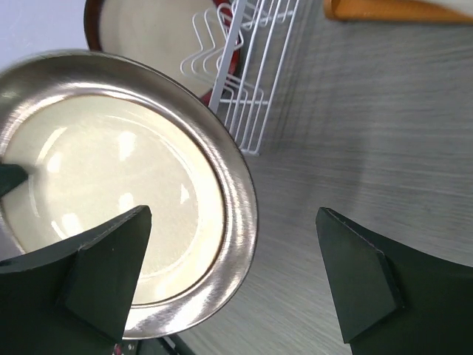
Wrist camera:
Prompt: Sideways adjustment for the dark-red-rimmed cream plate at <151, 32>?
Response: Something like 110 millimeters left.

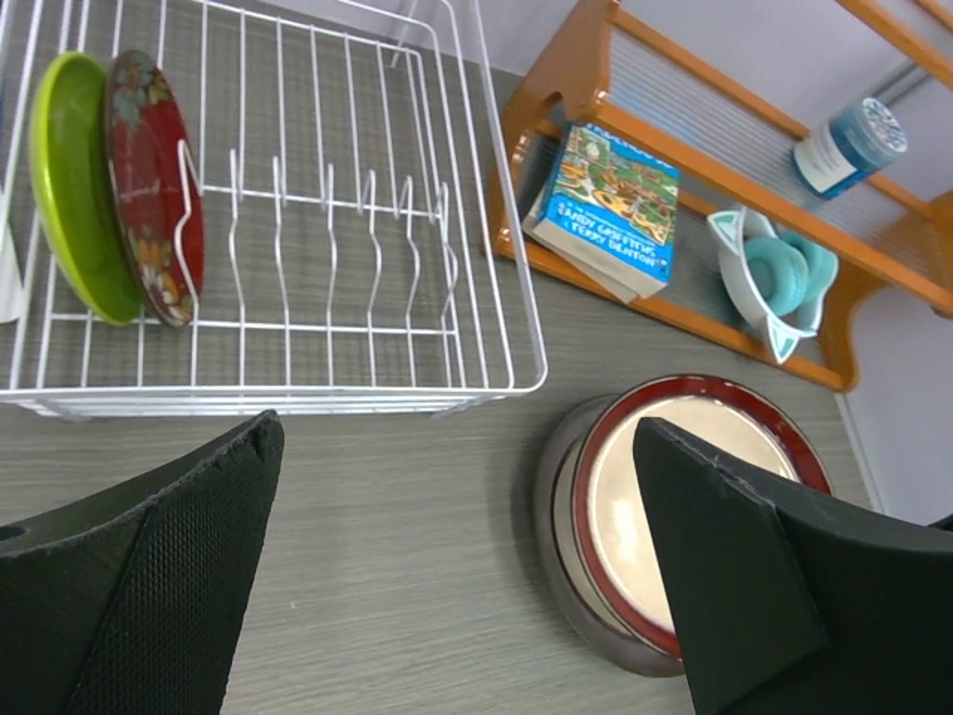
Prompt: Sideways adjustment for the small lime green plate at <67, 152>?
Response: Something like 194 millimeters left.

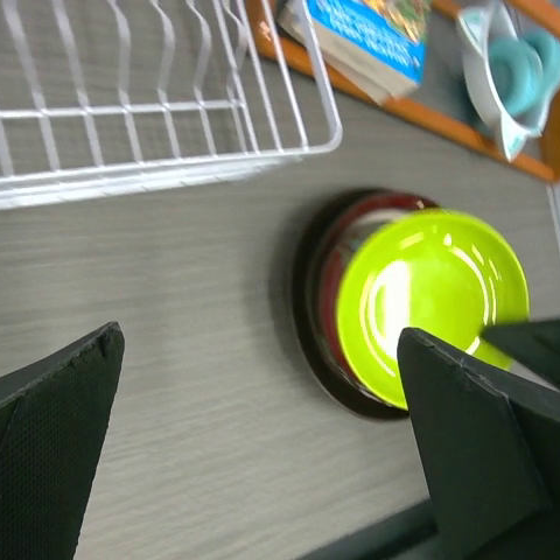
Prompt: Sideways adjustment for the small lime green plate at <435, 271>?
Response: Something like 129 millimeters right.

